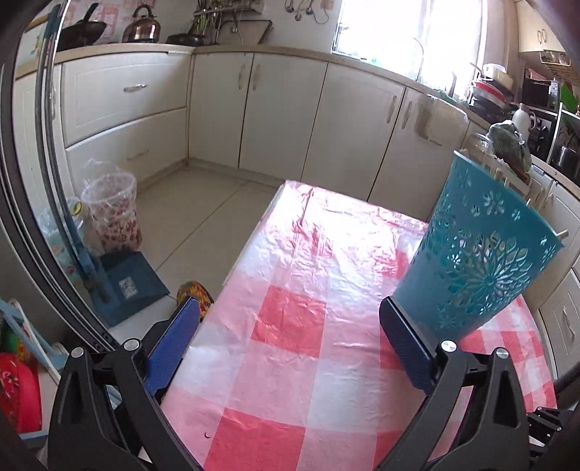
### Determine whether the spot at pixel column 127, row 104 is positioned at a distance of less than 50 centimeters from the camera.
No

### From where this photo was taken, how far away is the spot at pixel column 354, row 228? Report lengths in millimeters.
295 millimeters

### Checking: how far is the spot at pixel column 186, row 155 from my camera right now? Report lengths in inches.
49 inches

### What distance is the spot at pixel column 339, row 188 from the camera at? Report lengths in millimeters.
1132 millimeters

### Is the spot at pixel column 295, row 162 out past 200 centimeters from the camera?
No

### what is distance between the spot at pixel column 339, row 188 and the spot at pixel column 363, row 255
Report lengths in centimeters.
93 centimeters

